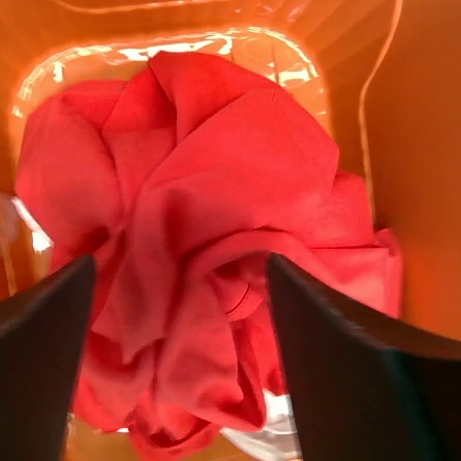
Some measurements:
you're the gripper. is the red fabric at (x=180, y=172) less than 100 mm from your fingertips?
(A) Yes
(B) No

(A) Yes

